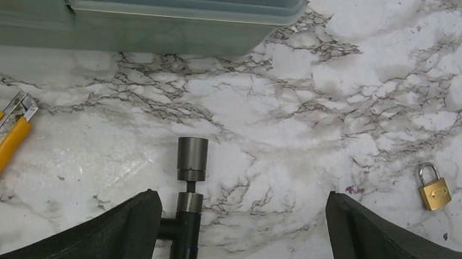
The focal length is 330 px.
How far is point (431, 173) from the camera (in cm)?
42.5
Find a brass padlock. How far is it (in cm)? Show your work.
Pixel: (435, 192)
Edges: (423, 163), (440, 207)
Size in the image = √((440 − 423)² + (207 − 163)²) = 47 px
Real size ≈ 5.8 cm
Depth = focal length × real size ÷ size in the image = 330 × 5.8 ÷ 47 = 40.7 cm
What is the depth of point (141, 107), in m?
0.323
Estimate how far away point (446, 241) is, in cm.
42.1
